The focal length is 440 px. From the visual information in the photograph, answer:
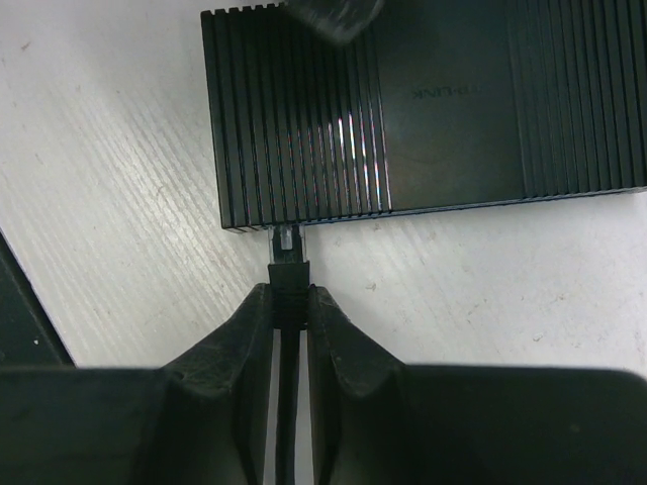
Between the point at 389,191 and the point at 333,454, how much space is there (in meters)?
0.081

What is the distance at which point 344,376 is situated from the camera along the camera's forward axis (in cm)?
7.3

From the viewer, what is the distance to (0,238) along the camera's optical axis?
6.02 inches

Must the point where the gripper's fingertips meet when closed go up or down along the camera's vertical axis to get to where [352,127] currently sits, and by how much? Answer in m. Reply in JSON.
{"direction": "up", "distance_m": 0.052}

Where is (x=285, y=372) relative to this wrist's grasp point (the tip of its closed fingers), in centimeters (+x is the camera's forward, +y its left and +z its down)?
(-0.8, 0.1, 2.4)

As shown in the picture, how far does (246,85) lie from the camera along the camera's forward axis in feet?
0.433

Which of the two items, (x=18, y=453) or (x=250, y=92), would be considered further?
(x=250, y=92)

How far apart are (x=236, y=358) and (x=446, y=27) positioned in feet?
0.362

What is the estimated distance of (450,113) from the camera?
0.130 meters

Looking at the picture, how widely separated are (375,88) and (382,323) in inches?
3.08

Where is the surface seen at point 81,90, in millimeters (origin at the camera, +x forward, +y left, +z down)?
(153, 88, -55)

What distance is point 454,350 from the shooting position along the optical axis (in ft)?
0.510

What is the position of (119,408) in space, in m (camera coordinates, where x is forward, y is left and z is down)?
(0.031, 0.015, 0.012)

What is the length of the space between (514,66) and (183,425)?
0.131m

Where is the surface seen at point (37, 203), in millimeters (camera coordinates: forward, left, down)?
(153, 104, -14)

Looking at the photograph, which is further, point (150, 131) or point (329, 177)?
point (150, 131)

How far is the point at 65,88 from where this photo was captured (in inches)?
6.02

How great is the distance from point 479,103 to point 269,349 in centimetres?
9.5

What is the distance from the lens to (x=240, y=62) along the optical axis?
13.1 cm

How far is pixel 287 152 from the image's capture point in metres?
0.132

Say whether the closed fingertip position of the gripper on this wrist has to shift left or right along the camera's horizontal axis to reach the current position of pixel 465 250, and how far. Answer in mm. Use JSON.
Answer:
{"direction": "right", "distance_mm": 61}

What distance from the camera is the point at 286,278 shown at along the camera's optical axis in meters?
0.141

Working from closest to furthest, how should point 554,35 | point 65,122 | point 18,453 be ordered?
point 18,453
point 554,35
point 65,122

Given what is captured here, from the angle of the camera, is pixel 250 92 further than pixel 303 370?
No

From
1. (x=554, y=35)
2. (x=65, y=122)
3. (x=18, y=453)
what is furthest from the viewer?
(x=65, y=122)

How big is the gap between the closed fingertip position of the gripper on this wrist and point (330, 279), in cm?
1.6

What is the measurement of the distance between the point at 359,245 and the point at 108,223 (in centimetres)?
9.0
